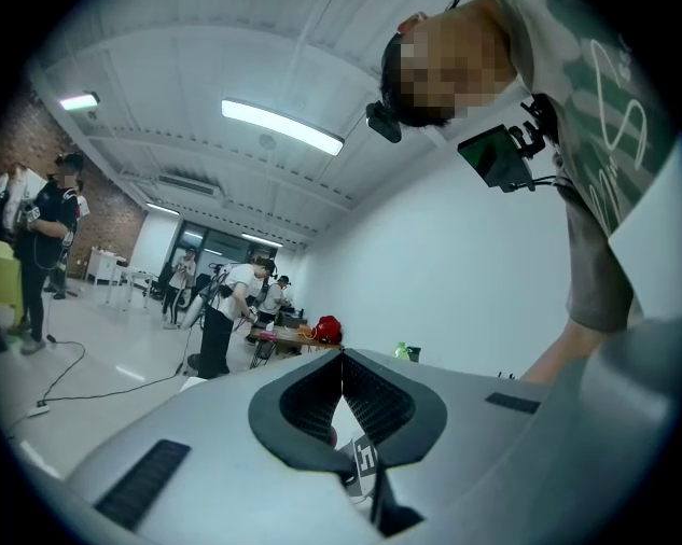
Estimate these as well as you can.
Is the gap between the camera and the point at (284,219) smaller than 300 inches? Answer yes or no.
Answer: Yes
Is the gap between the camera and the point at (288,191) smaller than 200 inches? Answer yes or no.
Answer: Yes
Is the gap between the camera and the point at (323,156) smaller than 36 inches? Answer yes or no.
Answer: No
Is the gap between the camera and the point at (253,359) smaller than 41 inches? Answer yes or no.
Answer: No
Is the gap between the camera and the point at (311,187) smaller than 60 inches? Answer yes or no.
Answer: No
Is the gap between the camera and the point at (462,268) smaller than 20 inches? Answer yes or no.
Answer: No
